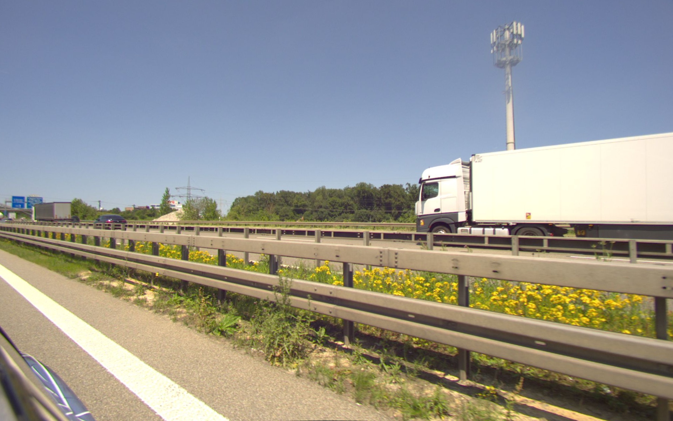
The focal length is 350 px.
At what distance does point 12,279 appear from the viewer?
8.90 metres

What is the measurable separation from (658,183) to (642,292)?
1257cm

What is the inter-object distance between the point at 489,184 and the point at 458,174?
1455 mm

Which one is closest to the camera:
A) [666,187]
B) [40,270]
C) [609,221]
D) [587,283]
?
[587,283]

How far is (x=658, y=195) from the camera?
11.3m

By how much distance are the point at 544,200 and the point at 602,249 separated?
1023 centimetres

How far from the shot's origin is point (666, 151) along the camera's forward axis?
1114 centimetres

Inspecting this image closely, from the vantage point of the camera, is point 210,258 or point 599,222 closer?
point 210,258

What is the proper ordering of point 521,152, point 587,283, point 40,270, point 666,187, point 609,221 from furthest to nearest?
point 521,152
point 609,221
point 666,187
point 40,270
point 587,283

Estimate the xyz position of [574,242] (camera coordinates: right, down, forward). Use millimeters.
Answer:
(3325, 444, 4776)

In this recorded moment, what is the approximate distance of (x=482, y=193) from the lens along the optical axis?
49.1ft

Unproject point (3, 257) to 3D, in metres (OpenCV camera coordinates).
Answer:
(-12.60, 1.80, 13.45)

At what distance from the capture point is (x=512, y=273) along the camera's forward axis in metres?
2.68

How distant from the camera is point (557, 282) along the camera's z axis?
2.47 meters

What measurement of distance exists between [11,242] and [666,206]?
96.9 feet

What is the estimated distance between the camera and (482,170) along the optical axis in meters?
15.0

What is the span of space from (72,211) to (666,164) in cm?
7462

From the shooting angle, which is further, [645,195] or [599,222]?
[599,222]

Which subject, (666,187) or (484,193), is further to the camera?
(484,193)

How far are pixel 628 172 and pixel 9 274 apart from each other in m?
18.8

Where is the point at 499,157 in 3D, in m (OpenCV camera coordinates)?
(6.99, -2.09, 14.55)

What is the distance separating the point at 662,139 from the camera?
1121 cm

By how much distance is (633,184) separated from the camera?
11.7 metres
